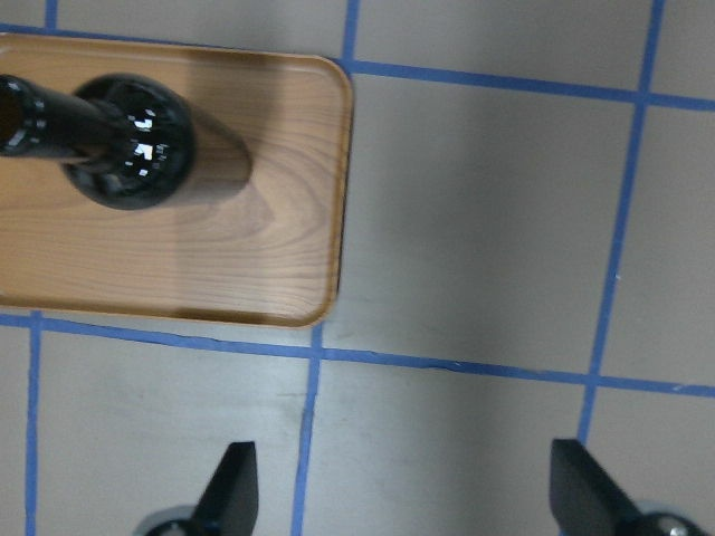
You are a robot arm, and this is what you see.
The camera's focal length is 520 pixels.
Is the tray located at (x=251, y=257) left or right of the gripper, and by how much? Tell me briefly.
From here, 10.4 centimeters to the left.
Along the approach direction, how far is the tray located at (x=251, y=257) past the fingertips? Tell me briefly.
27.8 centimeters ahead.
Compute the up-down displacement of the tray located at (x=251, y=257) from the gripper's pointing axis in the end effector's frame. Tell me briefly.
3.9 centimeters up.
